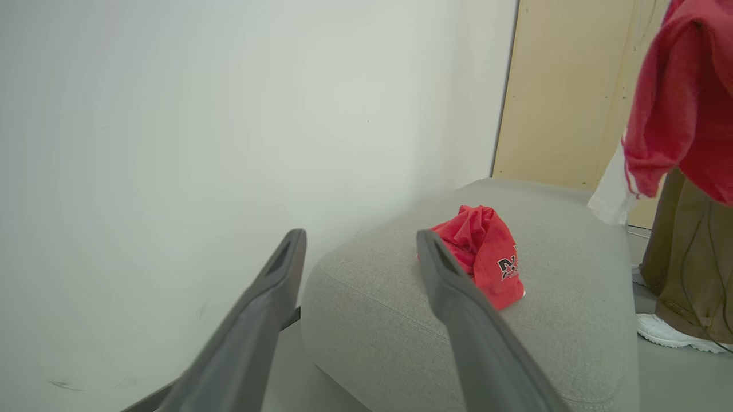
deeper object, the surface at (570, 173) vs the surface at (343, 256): the surface at (570, 173)
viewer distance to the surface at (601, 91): 1.492 metres
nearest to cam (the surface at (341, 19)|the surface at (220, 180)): the surface at (220, 180)
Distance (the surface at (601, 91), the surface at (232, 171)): 1.922 metres
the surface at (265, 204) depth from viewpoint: 0.744 metres
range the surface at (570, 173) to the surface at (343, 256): 1.749 metres
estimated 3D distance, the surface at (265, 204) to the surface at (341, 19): 0.559 metres
